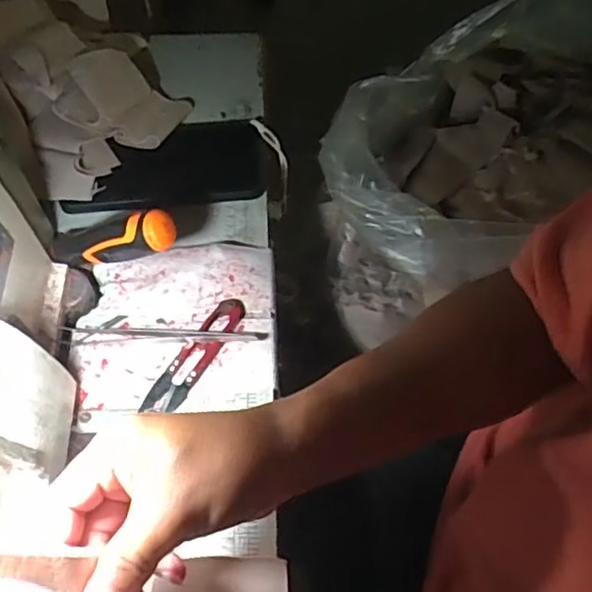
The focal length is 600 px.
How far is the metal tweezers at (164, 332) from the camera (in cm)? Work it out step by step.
Opposite edges: (61, 330), (268, 338)
Real span across the line of sight ~ 15.0 cm
Apparent span = sqrt((268 - 61)**2 + (338 - 330)**2) = 207 px
Depth = focal length * real span / apparent span = 600 * 15.0 / 207 = 43.5 cm
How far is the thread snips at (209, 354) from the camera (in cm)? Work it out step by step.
Opposite edges: (239, 300), (152, 410)
Real span across the line of sight ~ 10.0 cm
Apparent span = sqrt((239 - 152)**2 + (410 - 300)**2) = 140 px
Depth = focal length * real span / apparent span = 600 * 10.0 / 140 = 42.9 cm
